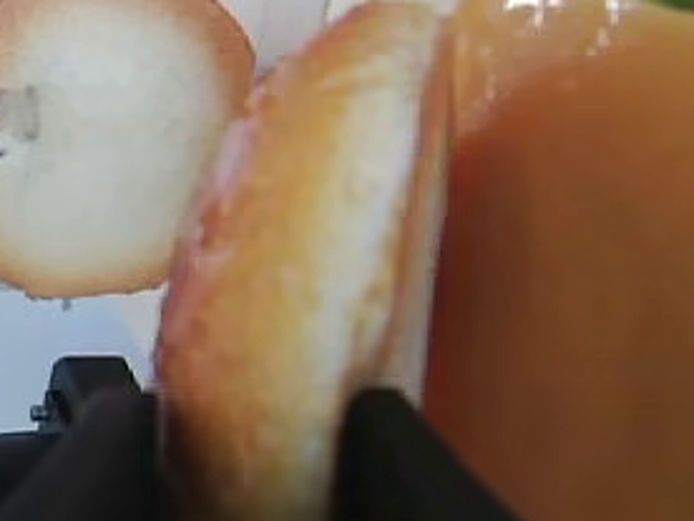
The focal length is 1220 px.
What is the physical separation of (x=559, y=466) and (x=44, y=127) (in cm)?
19.5

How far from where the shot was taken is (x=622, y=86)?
0.490 ft

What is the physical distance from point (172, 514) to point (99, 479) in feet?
0.07

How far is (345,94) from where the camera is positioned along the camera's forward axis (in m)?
0.12

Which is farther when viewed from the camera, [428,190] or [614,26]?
[614,26]

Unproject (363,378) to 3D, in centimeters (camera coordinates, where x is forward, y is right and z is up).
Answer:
(11.4, 0.1, -1.1)

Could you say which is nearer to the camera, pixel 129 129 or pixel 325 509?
pixel 325 509

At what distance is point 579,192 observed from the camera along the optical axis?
155 mm

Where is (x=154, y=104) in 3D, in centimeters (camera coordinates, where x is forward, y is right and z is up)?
(32.3, -5.1, 4.2)

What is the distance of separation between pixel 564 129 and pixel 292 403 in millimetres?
64

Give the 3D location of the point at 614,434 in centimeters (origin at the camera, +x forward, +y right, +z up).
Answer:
(15.1, 3.2, -2.1)

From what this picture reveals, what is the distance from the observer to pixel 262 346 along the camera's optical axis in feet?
0.36

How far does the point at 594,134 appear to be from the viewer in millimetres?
153

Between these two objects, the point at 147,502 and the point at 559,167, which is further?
the point at 559,167

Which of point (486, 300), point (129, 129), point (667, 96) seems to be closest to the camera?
point (667, 96)

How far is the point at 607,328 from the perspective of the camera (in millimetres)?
151

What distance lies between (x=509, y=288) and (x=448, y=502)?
0.07 m

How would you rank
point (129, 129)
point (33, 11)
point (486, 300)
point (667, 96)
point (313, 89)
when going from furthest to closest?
1. point (129, 129)
2. point (33, 11)
3. point (486, 300)
4. point (667, 96)
5. point (313, 89)

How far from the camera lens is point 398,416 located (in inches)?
4.38

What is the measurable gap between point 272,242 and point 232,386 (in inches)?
0.54

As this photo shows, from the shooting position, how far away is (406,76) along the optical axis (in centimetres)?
12.3

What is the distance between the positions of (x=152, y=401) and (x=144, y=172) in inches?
8.71

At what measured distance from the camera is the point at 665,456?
14.4 cm
